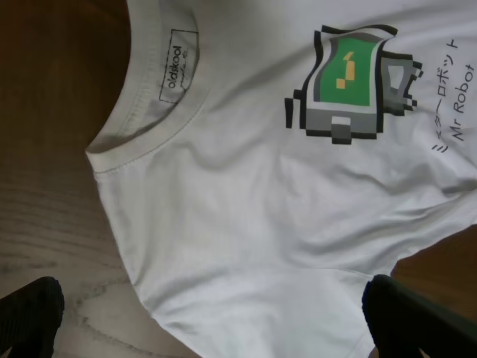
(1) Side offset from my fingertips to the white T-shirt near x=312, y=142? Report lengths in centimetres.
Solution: Right 8.9 cm.
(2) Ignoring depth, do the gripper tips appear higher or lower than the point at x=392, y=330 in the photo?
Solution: Higher.
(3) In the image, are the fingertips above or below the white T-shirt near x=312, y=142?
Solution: Below.
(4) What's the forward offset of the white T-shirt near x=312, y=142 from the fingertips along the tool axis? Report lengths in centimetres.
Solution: 20.4 cm.
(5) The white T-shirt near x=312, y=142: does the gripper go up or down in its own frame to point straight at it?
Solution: Down.
